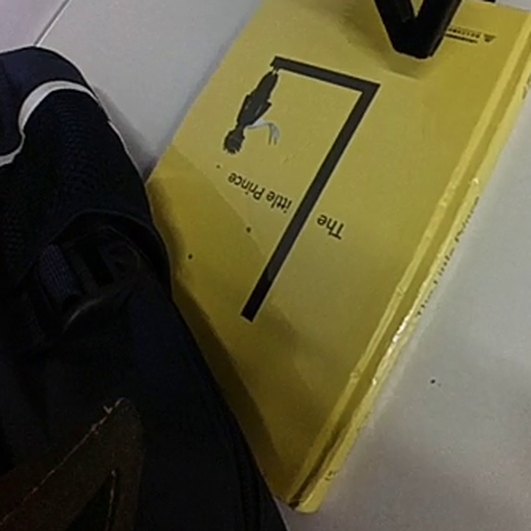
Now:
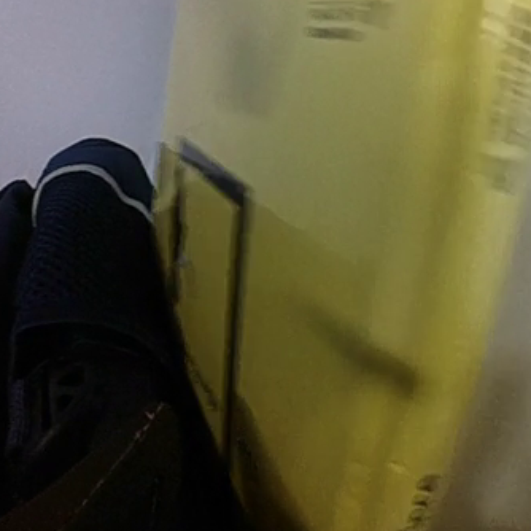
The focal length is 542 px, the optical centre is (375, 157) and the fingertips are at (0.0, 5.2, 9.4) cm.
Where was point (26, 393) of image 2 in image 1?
[63, 255]
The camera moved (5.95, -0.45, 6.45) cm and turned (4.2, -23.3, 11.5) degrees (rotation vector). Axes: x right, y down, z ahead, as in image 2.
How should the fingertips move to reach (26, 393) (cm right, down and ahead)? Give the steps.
Same point in image 1: (63, 255)
Lens distortion: too large to triangulate
Depth ≈ 11.1 cm
Right of the camera ≈ -9.1 cm
Down from the camera ≈ 6.1 cm
From the fingertips = (right, down, depth) - fingertips = (-9.1, 6.1, 11.1) - (0.0, 5.2, 9.4) = (-9.1, 0.9, 1.7) cm
If I closed now, would that point be between the fingertips? no
